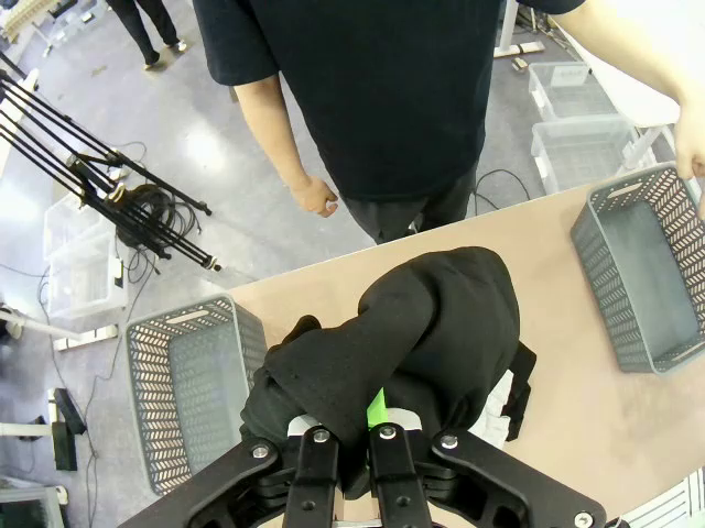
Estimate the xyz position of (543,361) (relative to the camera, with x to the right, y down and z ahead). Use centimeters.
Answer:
(31.1, 15.5, 57.9)

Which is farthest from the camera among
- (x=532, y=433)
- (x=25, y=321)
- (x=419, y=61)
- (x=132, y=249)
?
(x=132, y=249)

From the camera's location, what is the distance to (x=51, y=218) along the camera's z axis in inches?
74.48

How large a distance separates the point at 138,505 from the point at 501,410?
6.038ft

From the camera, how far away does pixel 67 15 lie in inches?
111.15

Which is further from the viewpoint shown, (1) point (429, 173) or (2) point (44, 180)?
(2) point (44, 180)

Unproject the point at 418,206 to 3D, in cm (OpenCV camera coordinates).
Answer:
(14.8, -13.1, 86.5)

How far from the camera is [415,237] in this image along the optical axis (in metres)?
0.684

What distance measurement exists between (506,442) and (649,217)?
0.493 m

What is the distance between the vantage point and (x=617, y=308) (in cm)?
51.0

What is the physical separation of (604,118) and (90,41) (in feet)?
13.533

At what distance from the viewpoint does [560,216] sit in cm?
64.3

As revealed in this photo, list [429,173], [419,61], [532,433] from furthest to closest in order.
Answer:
[429,173], [532,433], [419,61]

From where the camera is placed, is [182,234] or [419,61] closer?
[419,61]

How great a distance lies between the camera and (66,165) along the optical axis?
1031 millimetres

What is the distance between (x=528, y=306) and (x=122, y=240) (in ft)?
6.440

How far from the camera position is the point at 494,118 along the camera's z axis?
1.708 metres

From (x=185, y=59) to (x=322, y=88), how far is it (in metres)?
2.356

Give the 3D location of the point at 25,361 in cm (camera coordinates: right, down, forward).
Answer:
(-203.7, 60.3, 184.3)

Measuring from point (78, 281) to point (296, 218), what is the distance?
1.328 m

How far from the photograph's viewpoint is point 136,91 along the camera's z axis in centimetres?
229.9

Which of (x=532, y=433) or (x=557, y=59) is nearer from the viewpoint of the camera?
(x=532, y=433)

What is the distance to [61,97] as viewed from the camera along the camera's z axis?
2572 millimetres
